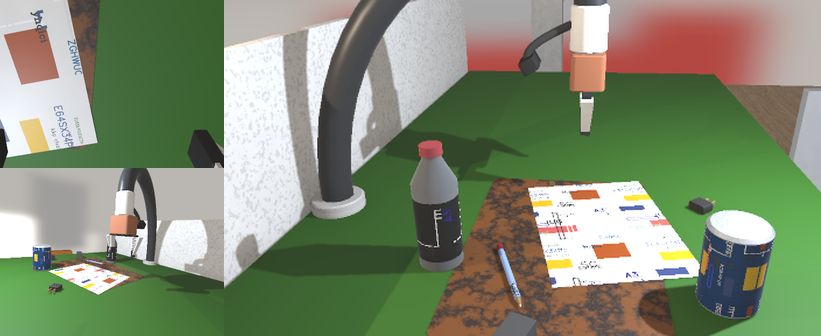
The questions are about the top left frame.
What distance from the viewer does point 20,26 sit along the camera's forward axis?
8.30 inches

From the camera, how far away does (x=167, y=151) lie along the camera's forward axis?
0.303 metres

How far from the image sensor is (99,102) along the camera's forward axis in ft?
0.853

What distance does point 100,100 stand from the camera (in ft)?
0.849

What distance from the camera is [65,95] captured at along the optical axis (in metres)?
0.249

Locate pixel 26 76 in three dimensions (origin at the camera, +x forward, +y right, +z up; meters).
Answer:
(0.234, -0.080, 0.007)

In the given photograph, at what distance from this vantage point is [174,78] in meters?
0.257

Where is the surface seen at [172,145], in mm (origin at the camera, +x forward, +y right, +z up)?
(300, 67, -69)

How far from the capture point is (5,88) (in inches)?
9.33

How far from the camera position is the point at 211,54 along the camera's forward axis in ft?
0.818

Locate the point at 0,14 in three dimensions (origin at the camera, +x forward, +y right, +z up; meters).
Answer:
(0.204, -0.091, 0.058)

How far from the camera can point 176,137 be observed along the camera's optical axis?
11.58 inches
